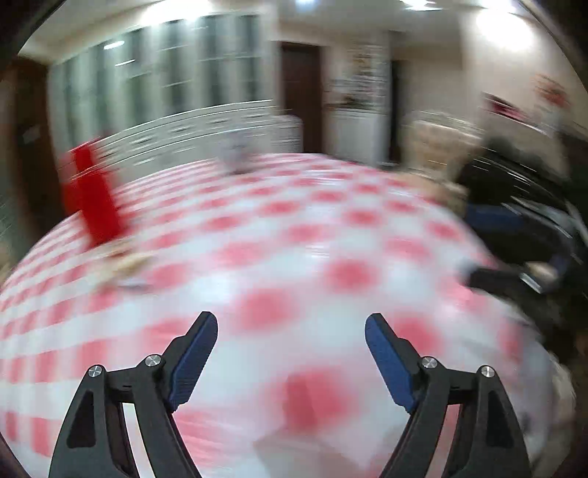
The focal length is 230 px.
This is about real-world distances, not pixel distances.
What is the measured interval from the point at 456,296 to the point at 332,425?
0.679 ft

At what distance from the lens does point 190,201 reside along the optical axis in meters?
0.497

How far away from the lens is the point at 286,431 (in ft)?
0.426

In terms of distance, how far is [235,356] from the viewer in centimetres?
18.6

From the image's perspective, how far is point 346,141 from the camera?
3.111 m

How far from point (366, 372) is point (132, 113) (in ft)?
7.958

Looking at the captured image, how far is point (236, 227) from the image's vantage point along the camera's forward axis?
1.238ft

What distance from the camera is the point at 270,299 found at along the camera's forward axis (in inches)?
9.57

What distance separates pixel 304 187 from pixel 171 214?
0.308m

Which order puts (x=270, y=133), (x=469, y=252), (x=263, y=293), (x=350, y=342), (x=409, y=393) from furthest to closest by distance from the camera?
(x=270, y=133), (x=469, y=252), (x=263, y=293), (x=350, y=342), (x=409, y=393)

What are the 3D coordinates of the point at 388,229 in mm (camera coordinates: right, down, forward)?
(161, -37, 346)

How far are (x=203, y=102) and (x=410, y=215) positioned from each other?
7.146 feet

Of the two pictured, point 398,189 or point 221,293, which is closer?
point 221,293

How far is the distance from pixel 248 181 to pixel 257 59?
2.109 meters

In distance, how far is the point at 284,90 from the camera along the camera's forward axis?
2.704 meters

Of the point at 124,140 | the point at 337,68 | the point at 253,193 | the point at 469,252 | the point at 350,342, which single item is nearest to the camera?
the point at 350,342

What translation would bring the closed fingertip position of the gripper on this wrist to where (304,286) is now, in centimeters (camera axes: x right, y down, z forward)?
(1.7, 0.4, 12.6)

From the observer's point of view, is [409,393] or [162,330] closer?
[409,393]

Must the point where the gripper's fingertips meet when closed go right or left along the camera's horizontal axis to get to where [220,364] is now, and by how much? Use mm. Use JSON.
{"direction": "left", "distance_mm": 62}

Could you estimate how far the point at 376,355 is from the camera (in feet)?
0.316

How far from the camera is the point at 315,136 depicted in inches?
129.81

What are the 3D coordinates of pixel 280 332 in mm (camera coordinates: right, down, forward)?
(-10, 77, 207)

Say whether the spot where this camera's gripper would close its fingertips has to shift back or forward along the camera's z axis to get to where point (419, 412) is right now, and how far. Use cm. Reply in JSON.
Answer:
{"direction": "back", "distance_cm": 8.3}

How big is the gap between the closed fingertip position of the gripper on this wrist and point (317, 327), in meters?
0.091

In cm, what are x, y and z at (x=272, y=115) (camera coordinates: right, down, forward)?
(-18.8, -144.9, 209.1)

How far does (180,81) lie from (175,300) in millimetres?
2262

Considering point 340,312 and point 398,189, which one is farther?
point 398,189
